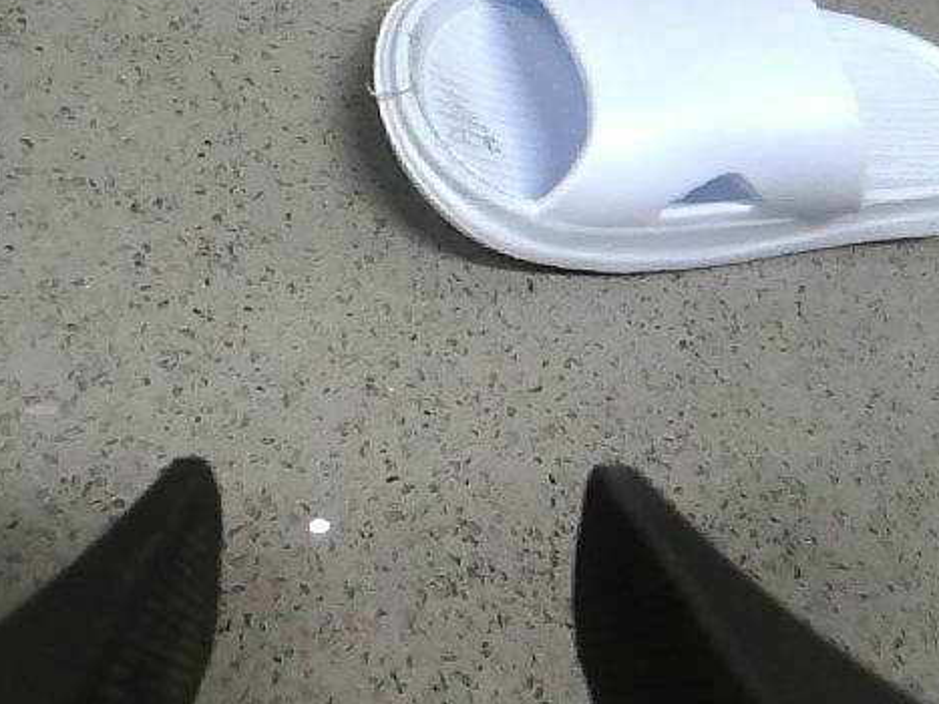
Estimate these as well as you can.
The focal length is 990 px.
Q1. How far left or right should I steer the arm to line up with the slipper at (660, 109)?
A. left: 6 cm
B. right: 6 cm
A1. B

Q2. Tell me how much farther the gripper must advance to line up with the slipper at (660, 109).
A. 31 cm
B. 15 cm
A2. B

